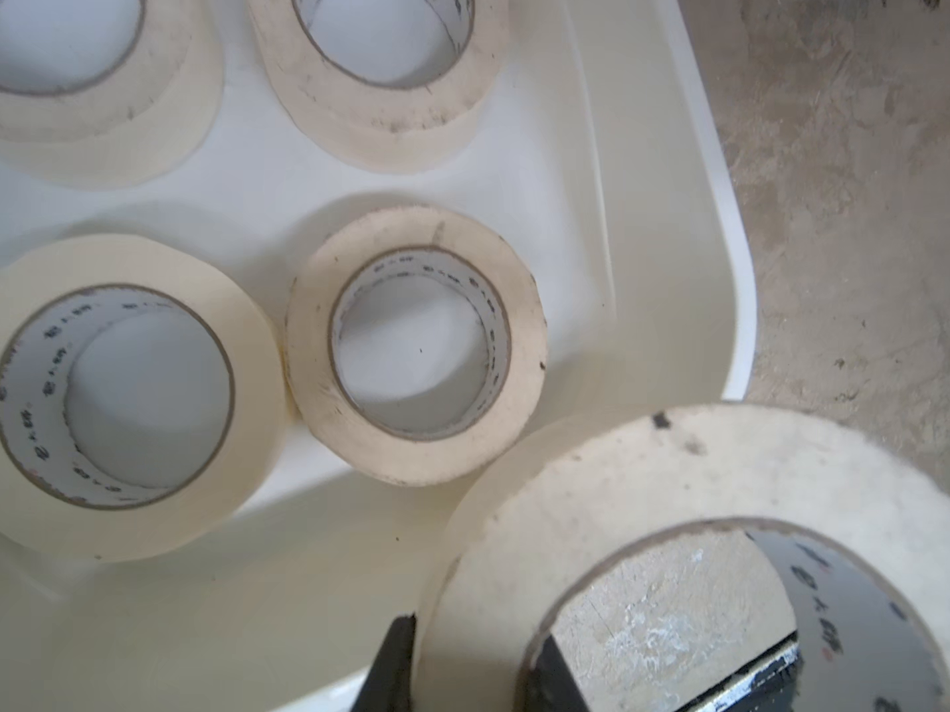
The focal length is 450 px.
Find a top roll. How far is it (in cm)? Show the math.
Position in the image: (390, 128)
Edge pixels: (272, 86), (491, 86)
Span in the image = 491 - 272 = 219 px
Physical span ~ 9.8 cm
Depth = focal length * physical span / span in the image = 450 * 9.8 / 219 = 20.1 cm
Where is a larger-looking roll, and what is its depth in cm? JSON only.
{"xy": [107, 131], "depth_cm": 17.2}
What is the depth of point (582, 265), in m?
0.245
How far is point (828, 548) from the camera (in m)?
0.076
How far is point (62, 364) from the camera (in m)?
0.191
